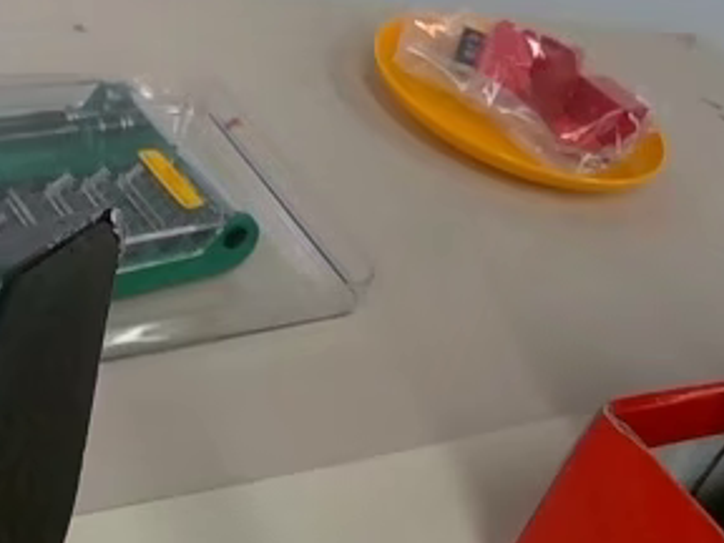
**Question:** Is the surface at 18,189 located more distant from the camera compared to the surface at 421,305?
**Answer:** No.

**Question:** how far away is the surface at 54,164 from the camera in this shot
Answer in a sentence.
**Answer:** In this image, the depth of the surface at 54,164 is roughly 14.3 inches.

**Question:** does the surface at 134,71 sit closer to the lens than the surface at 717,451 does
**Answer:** No.

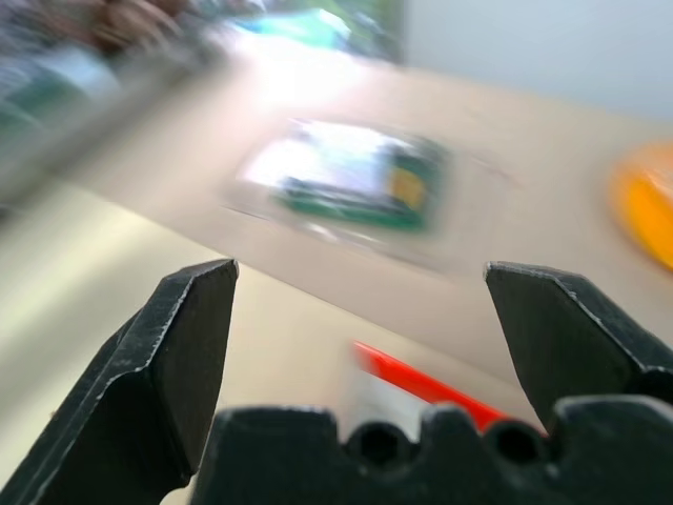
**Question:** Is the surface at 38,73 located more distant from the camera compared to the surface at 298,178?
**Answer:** Yes.

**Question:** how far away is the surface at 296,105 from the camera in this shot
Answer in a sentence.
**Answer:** In this image, the depth of the surface at 296,105 is roughly 17.9 inches.

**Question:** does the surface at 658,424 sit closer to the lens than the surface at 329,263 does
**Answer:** Yes.

